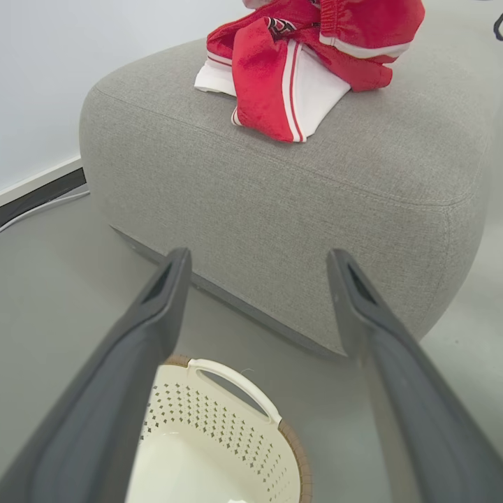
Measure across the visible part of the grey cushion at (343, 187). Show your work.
Real span ≈ 52.4 cm
Opposite edges: (105, 215), (488, 170)
Span in pixels = √((488 - 105)² + (215 - 170)²) = 386 px
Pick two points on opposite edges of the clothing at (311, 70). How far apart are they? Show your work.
Real span ≈ 22.5 cm
Opposite edges: (200, 70), (391, 70)
Span in pixels = 391 - 200 = 191 px
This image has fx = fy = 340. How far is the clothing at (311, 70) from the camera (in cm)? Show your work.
Depth = focal length · real span / span in pixels = 340 · 22.5 / 191 = 40.1 cm
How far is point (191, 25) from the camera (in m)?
0.86
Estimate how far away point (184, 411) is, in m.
0.42
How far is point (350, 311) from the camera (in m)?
0.09
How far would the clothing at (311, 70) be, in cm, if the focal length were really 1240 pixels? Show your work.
Depth = focal length · real span / span in pixels = 1240 · 22.5 / 191 = 146.1 cm
